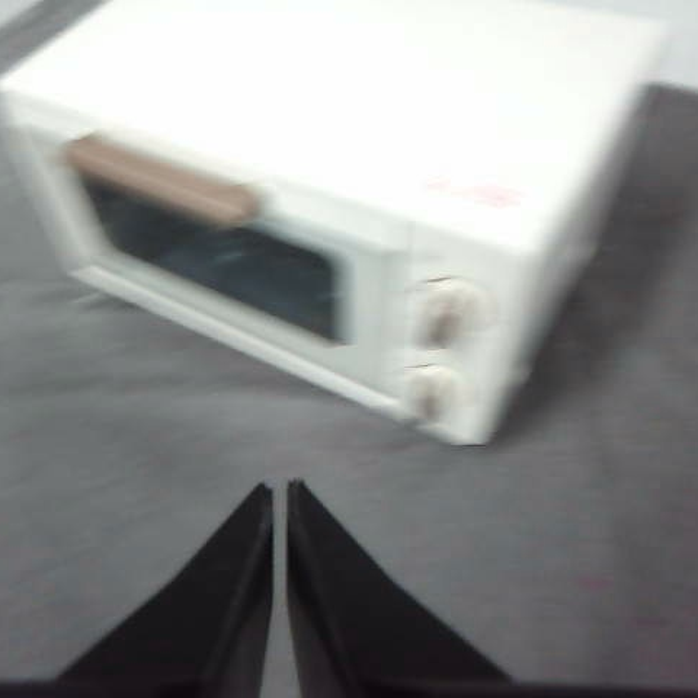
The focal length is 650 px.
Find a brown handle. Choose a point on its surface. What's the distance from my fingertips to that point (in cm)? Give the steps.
Where the fingertips would meet: at (281, 504), depth ≈ 12.3 cm
Brown handle: at (227, 204), depth ≈ 35.2 cm
Ahead = object depth - fingertip depth = 35.2 - 12.3 = 22.9 cm
Right of the fingertips ≈ -2.7 cm
Down from the fingertips ≈ -10.7 cm
Straight-line distance = sqrt(ahead^2 + right^2 + down^2) = sqrt(22.9^2 + (-2.7)^2 + (-10.7)^2) = 25.4 cm
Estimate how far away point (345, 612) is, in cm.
7.7
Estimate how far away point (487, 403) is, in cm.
38.7
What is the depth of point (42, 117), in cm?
43.0
